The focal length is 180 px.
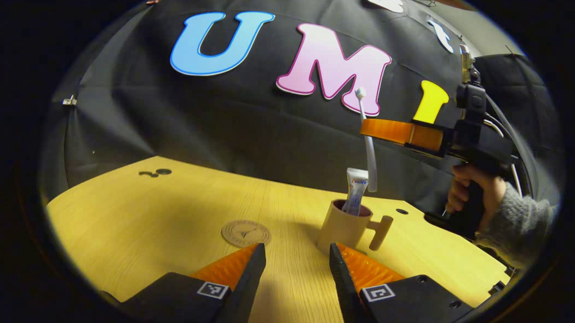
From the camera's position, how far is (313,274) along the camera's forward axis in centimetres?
20.7

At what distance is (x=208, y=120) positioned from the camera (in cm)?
51.0

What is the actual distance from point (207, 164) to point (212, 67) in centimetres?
37.1

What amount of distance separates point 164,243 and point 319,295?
0.236m

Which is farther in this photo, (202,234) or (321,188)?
(321,188)

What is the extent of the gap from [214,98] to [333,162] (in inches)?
18.04

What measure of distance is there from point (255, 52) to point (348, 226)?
1.805 ft

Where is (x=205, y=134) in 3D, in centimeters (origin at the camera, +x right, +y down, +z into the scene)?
(-27.4, -10.2, 53.5)

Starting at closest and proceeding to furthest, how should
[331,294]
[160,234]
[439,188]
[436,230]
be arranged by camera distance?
[331,294] < [160,234] < [436,230] < [439,188]

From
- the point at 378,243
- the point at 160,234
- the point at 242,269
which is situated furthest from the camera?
the point at 378,243

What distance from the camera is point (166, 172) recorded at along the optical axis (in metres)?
0.440

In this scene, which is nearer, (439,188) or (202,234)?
(202,234)

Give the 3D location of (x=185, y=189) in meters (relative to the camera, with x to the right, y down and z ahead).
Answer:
(-0.258, 0.075, 0.385)

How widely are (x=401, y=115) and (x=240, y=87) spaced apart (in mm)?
555

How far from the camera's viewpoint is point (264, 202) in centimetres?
44.5

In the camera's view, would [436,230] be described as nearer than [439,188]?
Yes

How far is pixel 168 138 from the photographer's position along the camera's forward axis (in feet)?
1.706

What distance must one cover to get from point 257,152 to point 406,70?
2.147ft

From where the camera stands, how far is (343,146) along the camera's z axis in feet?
1.838

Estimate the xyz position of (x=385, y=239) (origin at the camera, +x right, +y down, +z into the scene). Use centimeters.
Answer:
(24.6, 22.5, 35.4)

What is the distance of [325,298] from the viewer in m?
0.157

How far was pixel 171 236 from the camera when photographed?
209 millimetres

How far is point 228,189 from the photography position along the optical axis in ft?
1.515
